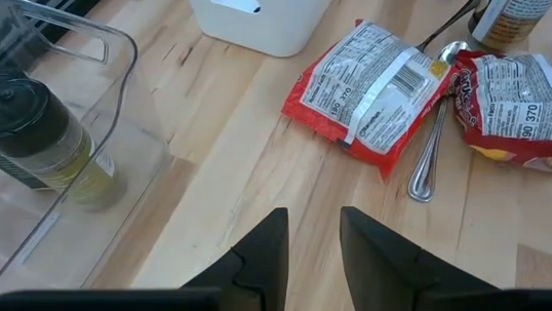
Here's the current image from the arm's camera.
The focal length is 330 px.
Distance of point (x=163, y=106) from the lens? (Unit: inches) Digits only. 13.0
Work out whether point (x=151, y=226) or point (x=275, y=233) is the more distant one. point (x=151, y=226)
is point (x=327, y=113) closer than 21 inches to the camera Yes
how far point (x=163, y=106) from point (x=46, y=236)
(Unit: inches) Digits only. 5.8
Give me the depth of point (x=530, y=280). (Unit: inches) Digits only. 9.2
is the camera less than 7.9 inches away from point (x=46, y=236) No
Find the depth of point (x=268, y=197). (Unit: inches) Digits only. 10.9
